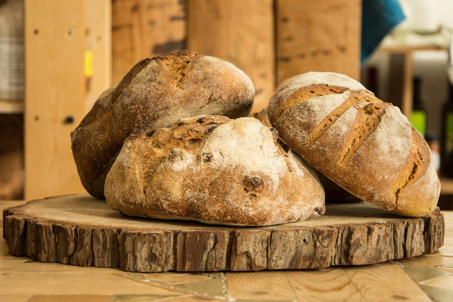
The flour-dusted bread loaf at (213, 175) length? Reply in plain English.
Answer:
From one end to the other, the flour-dusted bread loaf at (213, 175) is roughly 21.0 cm.
For this image, determine the depth of the flour-dusted bread loaf at (213, 175). Reply in plain English.
Answer:
The flour-dusted bread loaf at (213, 175) is at a depth of 72.1 cm.
